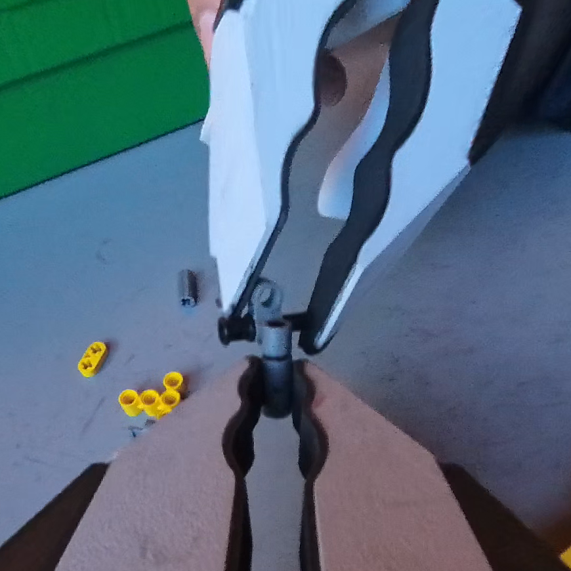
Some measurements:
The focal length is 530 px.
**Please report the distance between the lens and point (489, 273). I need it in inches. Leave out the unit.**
9.5

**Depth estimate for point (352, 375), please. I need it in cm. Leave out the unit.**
20.7

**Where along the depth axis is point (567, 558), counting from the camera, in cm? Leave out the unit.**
13.6

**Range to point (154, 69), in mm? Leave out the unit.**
292

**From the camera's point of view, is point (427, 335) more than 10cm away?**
Yes

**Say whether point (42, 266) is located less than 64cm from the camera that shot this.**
Yes

